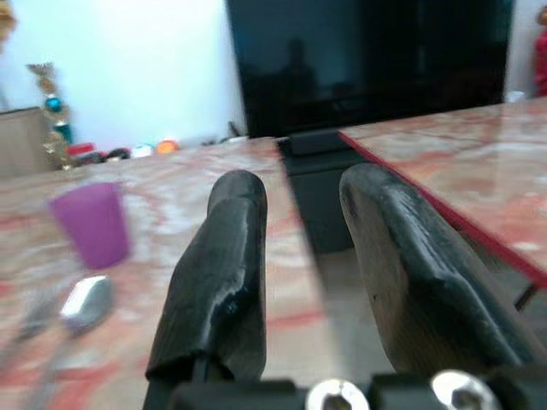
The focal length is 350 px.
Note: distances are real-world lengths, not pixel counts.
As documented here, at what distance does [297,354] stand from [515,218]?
0.985 feet

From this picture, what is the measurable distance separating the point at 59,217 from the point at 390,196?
1.206 ft

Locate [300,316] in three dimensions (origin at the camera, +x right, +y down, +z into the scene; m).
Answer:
(0.021, 0.088, 0.269)

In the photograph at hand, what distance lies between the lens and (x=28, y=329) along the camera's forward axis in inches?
11.99

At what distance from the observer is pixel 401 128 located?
34.12 inches

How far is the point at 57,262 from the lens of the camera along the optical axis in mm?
423

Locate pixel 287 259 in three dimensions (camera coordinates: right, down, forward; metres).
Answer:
(0.015, 0.057, 0.351)

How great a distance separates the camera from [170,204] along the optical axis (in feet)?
1.834

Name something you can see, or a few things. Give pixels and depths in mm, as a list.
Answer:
- cup [91, 224]: 359 mm

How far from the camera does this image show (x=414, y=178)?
0.532 m

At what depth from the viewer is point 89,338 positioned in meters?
0.280

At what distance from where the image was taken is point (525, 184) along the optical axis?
0.458 metres

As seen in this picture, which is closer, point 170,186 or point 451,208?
point 451,208

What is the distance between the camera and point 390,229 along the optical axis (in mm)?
69

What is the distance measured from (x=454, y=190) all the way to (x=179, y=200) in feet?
1.358

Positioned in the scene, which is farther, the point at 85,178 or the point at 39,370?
the point at 85,178

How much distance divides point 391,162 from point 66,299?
529 millimetres

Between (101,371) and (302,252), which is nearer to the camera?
(101,371)
